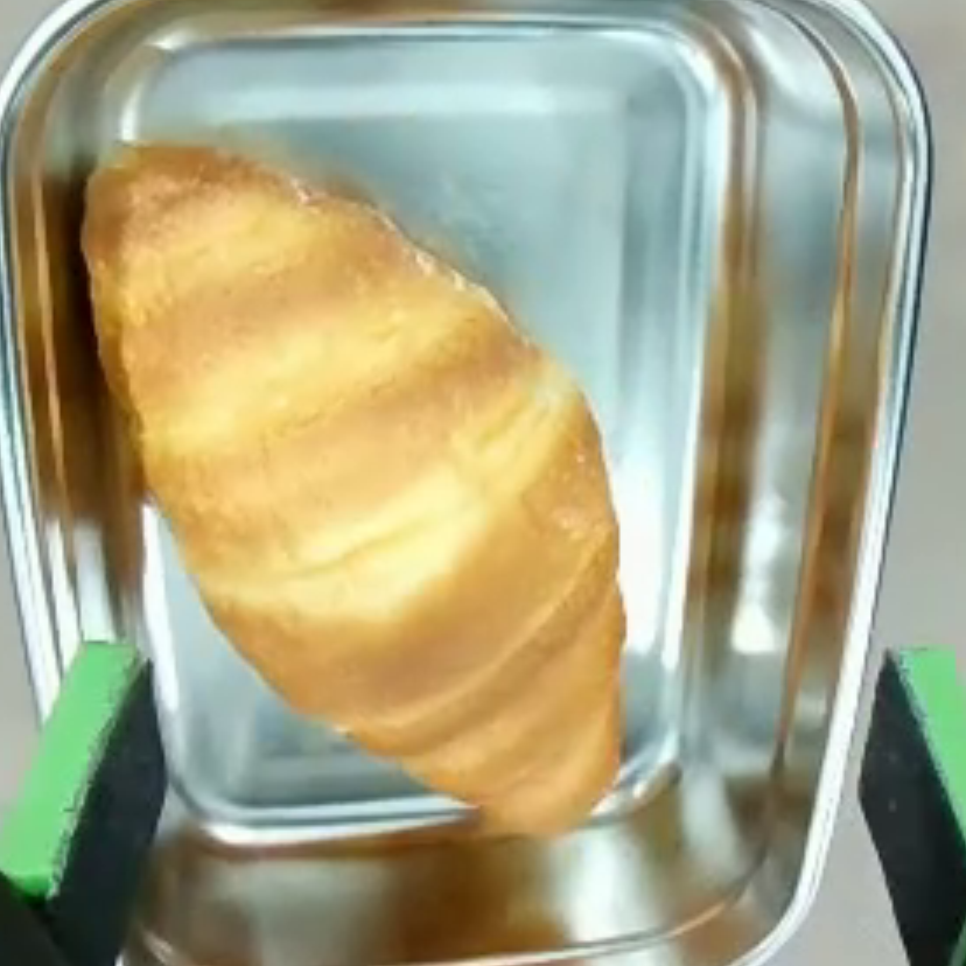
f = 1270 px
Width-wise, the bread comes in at 6.5 centimetres.
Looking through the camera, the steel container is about 18.3 centimetres away.
